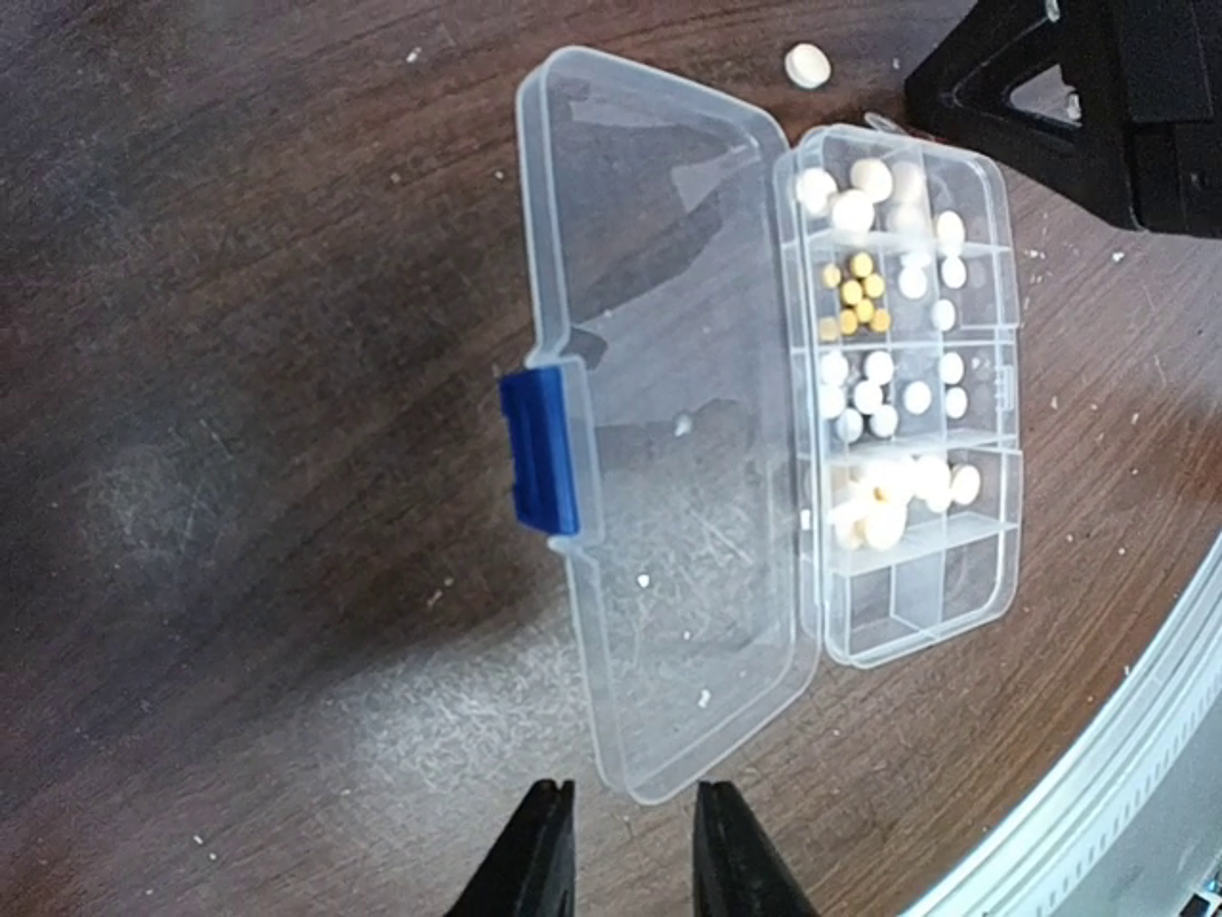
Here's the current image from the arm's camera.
Query: Give me the range from the camera to the blue latch. I need it in millimeters.
Result: 94mm
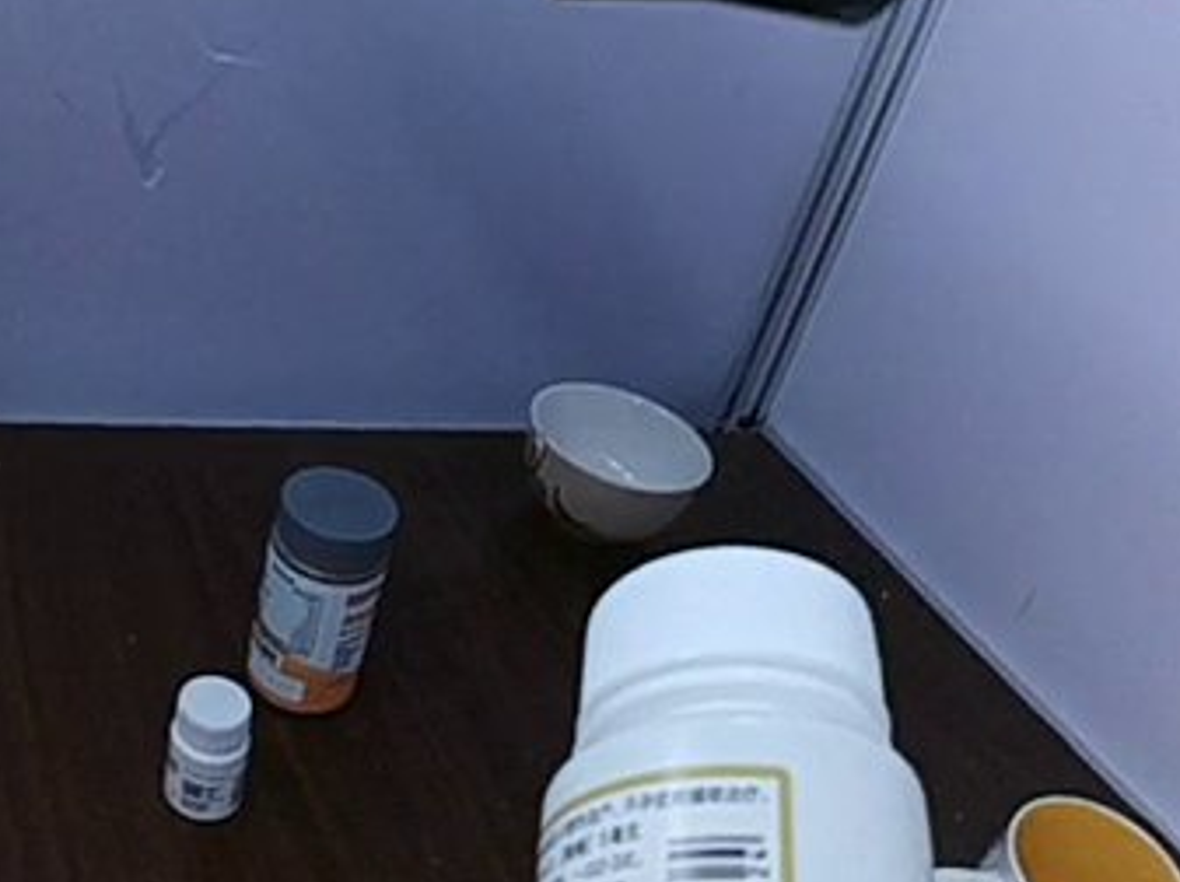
Query: Give me the range from the camera to the lid at (337, 516). I need it in millimeters.
Result: 472mm
